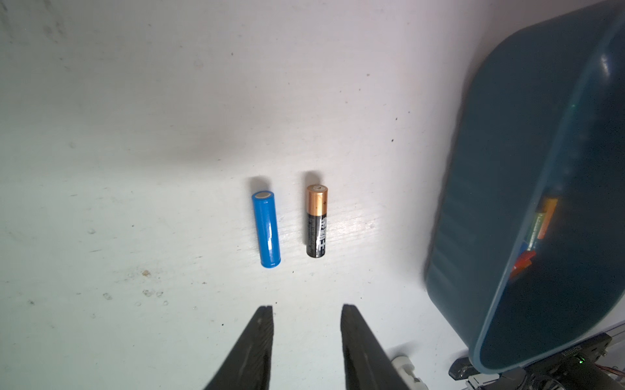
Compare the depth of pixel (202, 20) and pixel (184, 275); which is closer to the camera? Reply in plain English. Pixel (202, 20), it seems.
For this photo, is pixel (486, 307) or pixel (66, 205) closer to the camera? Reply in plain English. pixel (66, 205)
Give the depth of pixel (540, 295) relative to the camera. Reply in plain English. Depth: 223 mm.
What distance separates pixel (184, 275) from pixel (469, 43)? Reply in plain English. They're about 235 mm apart.
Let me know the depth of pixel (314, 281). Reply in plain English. 179 mm, roughly.
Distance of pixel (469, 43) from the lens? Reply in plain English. It's about 140 mm away.
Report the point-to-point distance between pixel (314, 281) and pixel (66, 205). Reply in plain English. Just about 160 mm.
